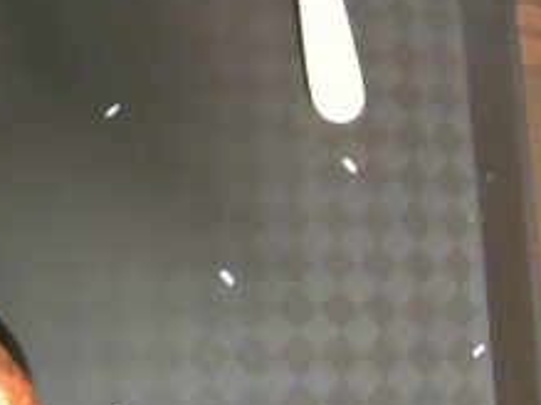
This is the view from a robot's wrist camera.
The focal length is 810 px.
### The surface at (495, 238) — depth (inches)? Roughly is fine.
Seen from the camera, the surface at (495, 238) lies at a depth of 14 in.

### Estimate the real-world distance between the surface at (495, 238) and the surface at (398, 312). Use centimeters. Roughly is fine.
The surface at (495, 238) and the surface at (398, 312) sit about 6 cm from each other.

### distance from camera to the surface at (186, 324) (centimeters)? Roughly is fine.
From the viewpoint of this photo, the surface at (186, 324) is 29 cm away.

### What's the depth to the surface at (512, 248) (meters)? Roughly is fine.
From the viewpoint of this photo, the surface at (512, 248) is 0.36 m away.

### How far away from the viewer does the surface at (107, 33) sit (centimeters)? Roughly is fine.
Seen from the camera, the surface at (107, 33) lies at a depth of 30 cm.

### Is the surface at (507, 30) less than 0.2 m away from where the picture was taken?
no

